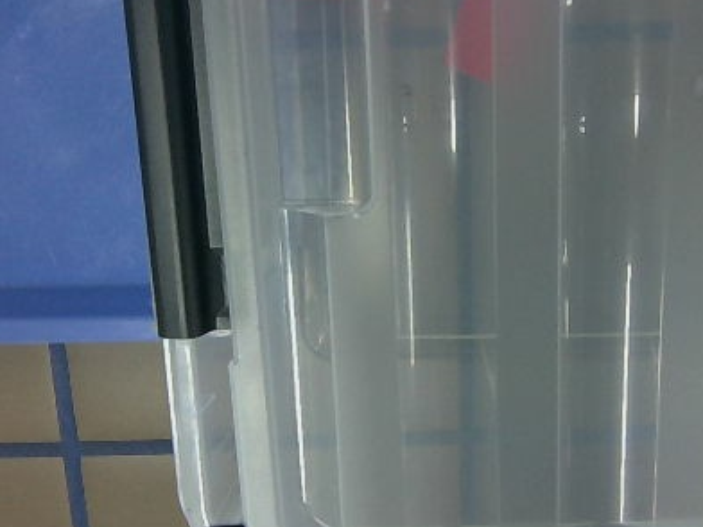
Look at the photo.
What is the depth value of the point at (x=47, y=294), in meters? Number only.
0.489

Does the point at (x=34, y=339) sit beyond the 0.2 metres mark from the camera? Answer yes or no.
yes

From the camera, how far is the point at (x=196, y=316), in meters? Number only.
0.302

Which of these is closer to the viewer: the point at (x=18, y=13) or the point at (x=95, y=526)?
point at (x=18, y=13)

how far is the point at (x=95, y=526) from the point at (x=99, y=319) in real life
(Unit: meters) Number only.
0.146

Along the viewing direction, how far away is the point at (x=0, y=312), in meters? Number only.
0.481

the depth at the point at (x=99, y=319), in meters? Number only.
0.473

